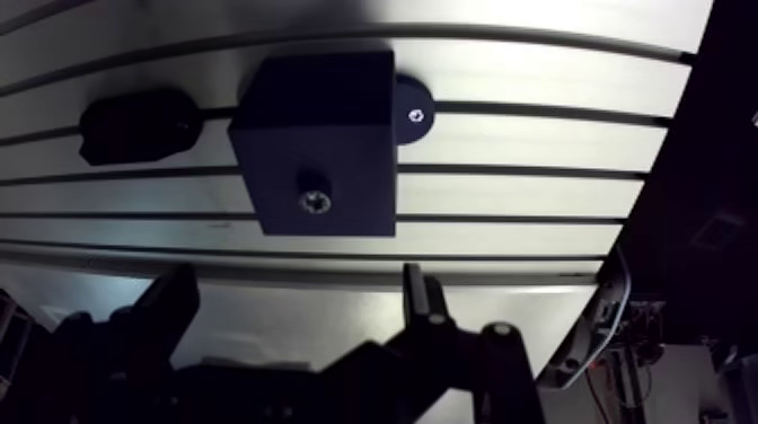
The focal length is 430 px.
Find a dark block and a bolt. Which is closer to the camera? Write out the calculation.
Dark block: at (311, 138), depth ~ 18.6 cm
Bolt: at (314, 199), depth ~ 20.8 cm
Depths: 18.6 < 20.8
Closer to the camera: dark block
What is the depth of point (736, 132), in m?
1.256
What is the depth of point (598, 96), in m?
0.230
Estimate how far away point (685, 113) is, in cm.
124.1
